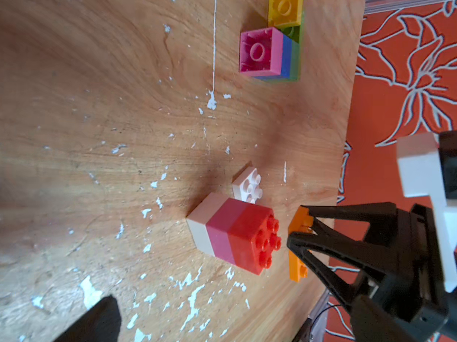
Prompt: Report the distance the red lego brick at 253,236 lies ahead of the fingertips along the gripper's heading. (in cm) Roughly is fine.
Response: around 6 cm

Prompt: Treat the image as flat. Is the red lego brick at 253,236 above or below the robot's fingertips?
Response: above

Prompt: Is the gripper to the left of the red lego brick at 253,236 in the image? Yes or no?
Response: yes

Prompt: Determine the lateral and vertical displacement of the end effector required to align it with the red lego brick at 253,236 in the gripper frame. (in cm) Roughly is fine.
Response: 1 cm right and 2 cm down

